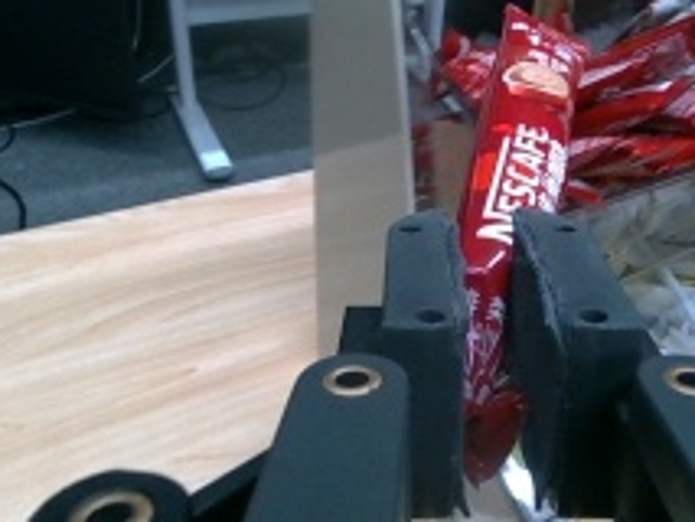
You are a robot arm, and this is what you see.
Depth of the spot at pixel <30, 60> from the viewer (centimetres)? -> approximately 170.8 centimetres
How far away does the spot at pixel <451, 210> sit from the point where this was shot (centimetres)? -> approximately 25.0 centimetres
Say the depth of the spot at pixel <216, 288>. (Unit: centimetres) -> approximately 48.3 centimetres
